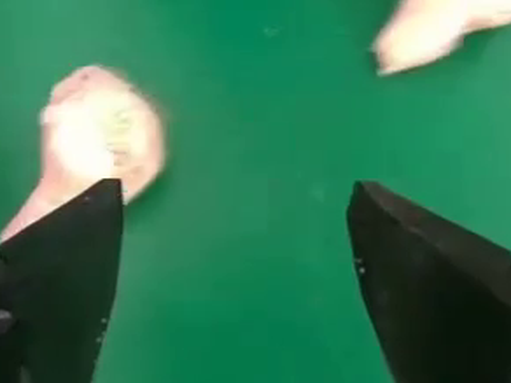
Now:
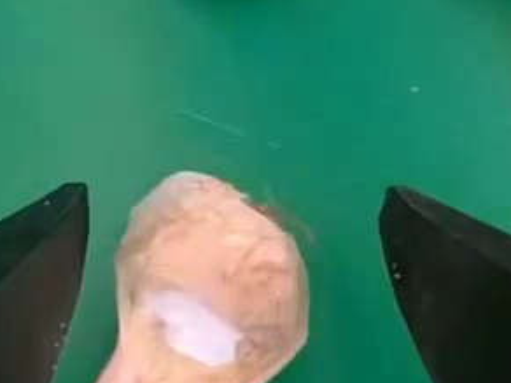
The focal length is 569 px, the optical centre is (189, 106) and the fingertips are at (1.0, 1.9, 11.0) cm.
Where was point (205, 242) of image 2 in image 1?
[93, 103]
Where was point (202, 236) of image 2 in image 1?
[92, 102]
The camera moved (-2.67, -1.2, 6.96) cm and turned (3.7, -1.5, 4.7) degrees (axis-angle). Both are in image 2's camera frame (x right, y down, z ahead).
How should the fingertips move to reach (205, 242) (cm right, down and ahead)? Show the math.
In image 1: (93, 103)
Lens distortion: small
Corrected for the turn = (93, 103) rotated by (-3.7, 1.5, -4.7) degrees = (110, 147)
Parallax in x = 110 - 205 = -95 px
Pixels from centre = 110 - 189 = -79 px
Depth = (focal length * move right - pixels from centre * move ahead) / parallax = (569 * (-2.67) - (-79) * 6.96) / (-95) = (-1519.23 - (-549.84)) / (-95) = -969.39 / (-95) = 10.2 cm
Right of the camera = (x - centre x) * depth / focal length = (205 - 189) * 10.2 / 569 = 0.3 cm
Down from the camera = (y - centre y) * depth / focal length = (242 - 106) * 10.2 / 569 = 2.4 cm
Offset = (right, down, depth) - fingertips = (0.3, 2.4, 10.2) - (1.0, 1.9, 11.0) = (-0.7, 0.5, -0.8) cm
Between the fingers? yes
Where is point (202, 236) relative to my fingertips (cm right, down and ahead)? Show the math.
In image 1: (92, 102)
Lens distortion: small
Corrected for the turn = (92, 102) rotated by (-3.7, 1.5, -4.7) degrees = (109, 146)
Parallax in x = 109 - 202 = -93 px
Pixels from centre = 109 - 189 = -80 px
Depth = (focal length * move right - pixels from centre * move ahead) / parallax = (569 * (-2.67) - (-80) * 6.96) / (-93) = (-1519.23 - (-556.8)) / (-93) = -962.43 / (-93) = 10.3 cm
Right of the camera = (x - centre x) * depth / focal length = (202 - 189) * 10.3 / 569 = 0.2 cm
Down from the camera = (y - centre y) * depth / focal length = (236 - 106) * 10.3 / 569 = 2.4 cm
Offset = (right, down, depth) - fingertips = (0.2, 2.4, 10.3) - (1.0, 1.9, 11.0) = (-0.8, 0.5, -0.7) cm
Between the fingers? yes
